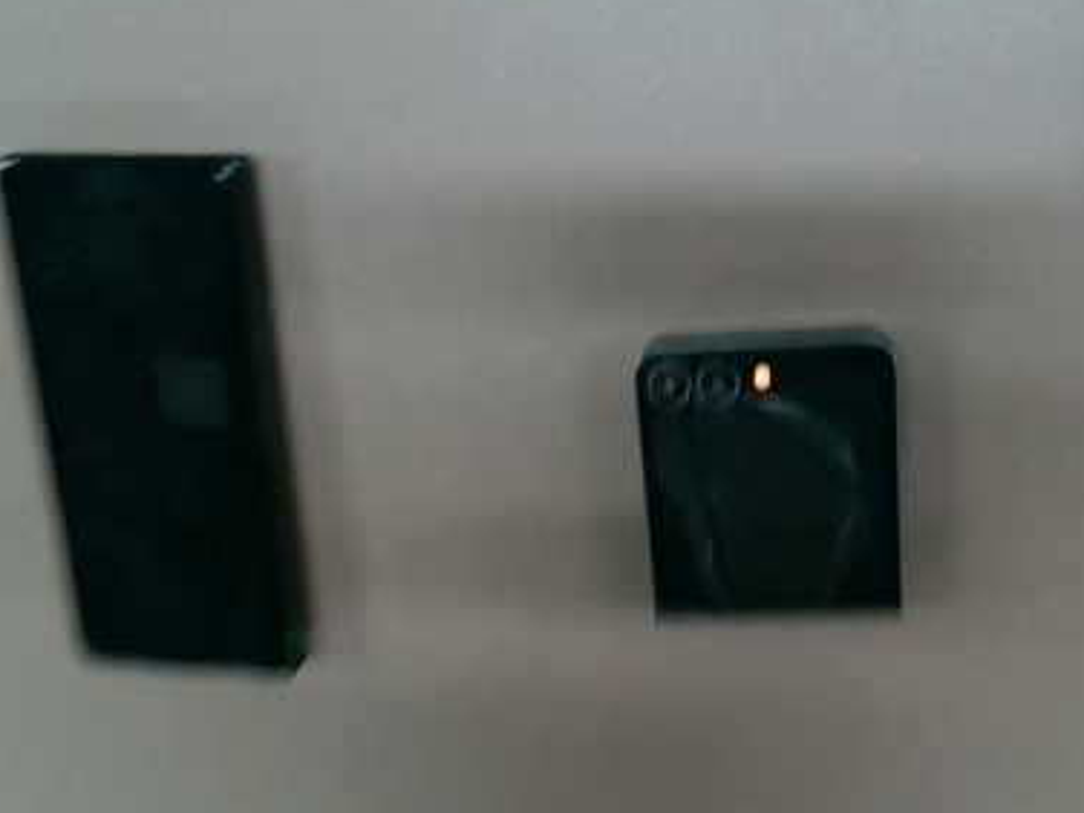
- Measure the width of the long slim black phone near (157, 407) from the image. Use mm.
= 73
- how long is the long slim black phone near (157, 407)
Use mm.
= 158
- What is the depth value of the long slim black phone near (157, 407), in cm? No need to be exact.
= 32
